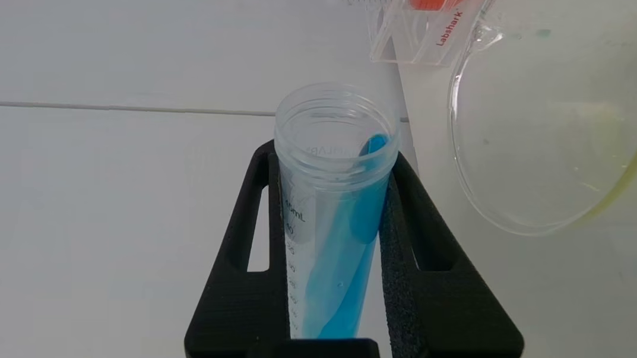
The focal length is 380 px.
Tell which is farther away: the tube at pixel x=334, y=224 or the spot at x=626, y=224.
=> The spot at x=626, y=224.
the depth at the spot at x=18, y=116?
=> 14.3 inches.
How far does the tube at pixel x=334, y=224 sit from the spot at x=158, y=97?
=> 13.9 inches.
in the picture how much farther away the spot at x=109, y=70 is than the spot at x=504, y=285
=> 3.6 inches.
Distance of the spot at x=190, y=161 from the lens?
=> 15.0 inches.
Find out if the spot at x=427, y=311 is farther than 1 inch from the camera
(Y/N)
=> Y.
